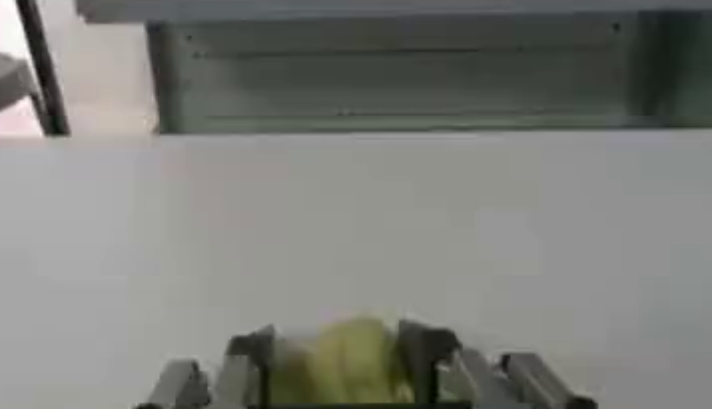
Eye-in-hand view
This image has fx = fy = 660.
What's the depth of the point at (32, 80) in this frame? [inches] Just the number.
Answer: 54.1
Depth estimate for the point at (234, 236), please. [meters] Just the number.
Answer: 0.284
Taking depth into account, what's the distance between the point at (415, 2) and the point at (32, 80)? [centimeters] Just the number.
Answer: 93.5
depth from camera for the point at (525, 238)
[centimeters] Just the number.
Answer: 28.0
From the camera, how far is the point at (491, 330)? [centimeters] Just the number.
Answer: 23.3
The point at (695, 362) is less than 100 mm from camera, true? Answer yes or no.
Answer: No
